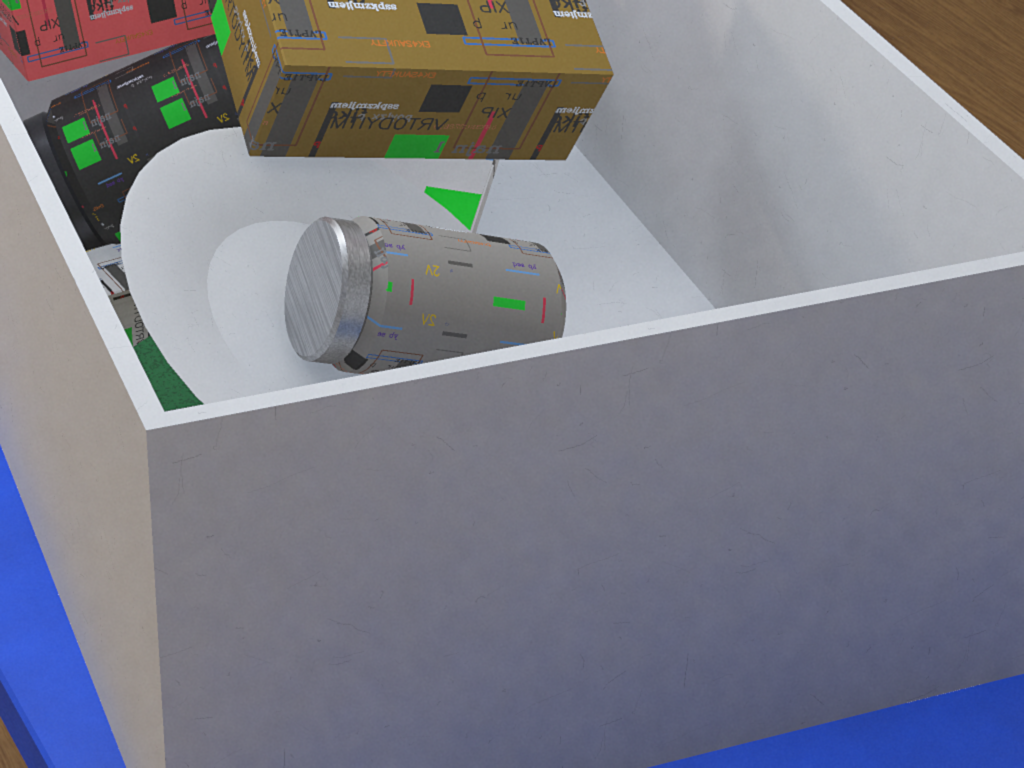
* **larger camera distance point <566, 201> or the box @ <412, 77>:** Point <566, 201>.
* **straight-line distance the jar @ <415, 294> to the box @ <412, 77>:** 0.13 meters.
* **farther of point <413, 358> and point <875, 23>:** Point <875, 23>.
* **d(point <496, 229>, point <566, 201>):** 0.05 meters.
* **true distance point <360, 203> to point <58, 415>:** 0.23 meters.
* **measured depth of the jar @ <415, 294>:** 1.10 meters.
